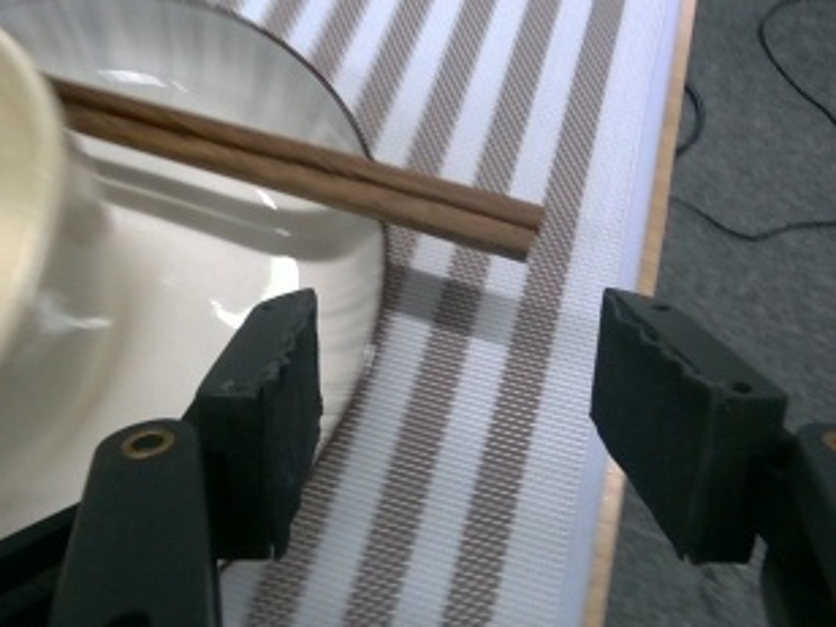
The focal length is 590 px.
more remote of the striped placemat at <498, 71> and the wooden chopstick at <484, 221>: the striped placemat
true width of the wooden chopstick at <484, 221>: 13 millimetres
